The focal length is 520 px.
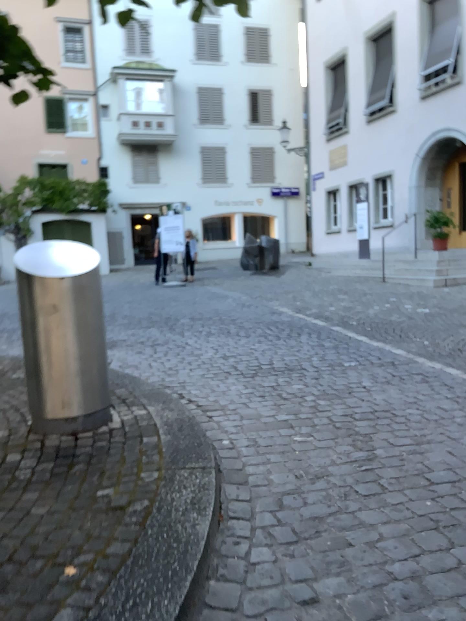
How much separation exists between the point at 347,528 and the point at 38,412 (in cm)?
188

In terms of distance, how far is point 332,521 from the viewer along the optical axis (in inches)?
93.0

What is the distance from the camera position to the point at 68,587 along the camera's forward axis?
5.92 feet

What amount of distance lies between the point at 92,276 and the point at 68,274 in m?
0.19

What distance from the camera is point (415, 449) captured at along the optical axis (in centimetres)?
316

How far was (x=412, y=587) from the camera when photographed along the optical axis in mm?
1943

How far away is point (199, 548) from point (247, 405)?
6.69ft

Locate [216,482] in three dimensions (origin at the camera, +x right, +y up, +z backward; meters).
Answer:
(-0.08, -0.89, -2.59)

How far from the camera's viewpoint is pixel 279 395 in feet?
13.9

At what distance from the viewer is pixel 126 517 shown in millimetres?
2236

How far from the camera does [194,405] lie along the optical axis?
155 inches

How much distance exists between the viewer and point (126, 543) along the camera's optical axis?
203cm

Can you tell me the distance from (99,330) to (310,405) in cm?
171

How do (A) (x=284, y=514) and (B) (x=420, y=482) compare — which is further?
(B) (x=420, y=482)

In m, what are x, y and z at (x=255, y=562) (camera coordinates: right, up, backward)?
(0.09, -1.01, -2.04)

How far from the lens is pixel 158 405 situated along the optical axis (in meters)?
3.84

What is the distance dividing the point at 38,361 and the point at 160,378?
1695 millimetres

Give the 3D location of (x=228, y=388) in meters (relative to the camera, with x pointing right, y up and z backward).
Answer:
(-0.03, -0.72, -4.45)

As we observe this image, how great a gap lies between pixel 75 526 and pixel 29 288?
59.6 inches
